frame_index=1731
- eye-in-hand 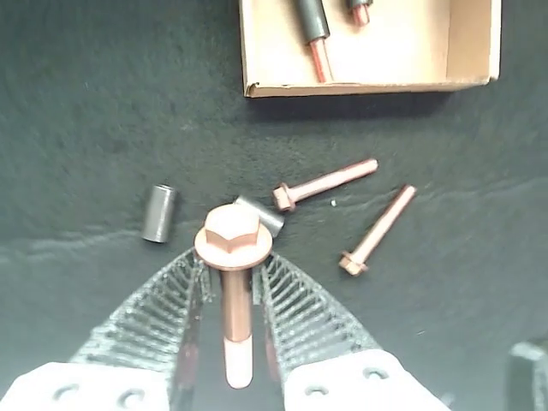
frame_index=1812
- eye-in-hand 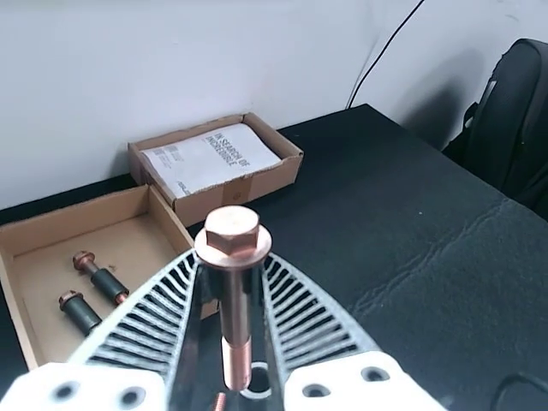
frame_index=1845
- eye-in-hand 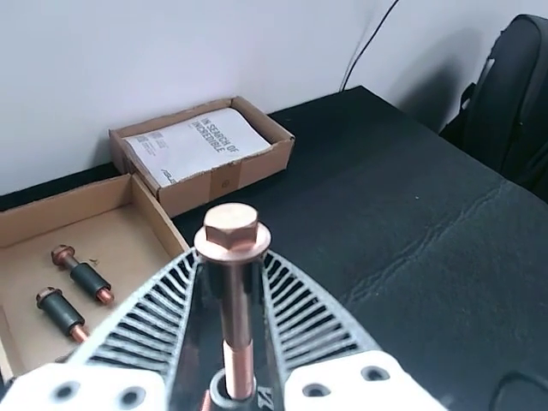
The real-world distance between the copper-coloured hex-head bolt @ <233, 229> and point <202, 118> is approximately 0.41 metres.
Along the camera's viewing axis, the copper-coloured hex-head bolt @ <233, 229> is 0.11 metres out.
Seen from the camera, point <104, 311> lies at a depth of 0.33 metres.
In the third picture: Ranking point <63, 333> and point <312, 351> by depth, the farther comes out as point <63, 333>.
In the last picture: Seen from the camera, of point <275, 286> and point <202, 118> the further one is point <202, 118>.
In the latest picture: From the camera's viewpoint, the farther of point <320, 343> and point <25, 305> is point <25, 305>.
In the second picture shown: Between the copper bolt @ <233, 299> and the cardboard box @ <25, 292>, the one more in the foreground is the copper bolt.
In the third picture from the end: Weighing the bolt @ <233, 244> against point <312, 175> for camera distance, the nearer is the bolt @ <233, 244>.
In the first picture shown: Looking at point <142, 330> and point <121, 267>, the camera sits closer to point <142, 330>.
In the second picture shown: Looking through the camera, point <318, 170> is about 0.58 metres away.
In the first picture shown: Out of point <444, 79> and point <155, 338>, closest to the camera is point <155, 338>.
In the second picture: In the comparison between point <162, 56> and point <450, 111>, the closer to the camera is point <162, 56>.
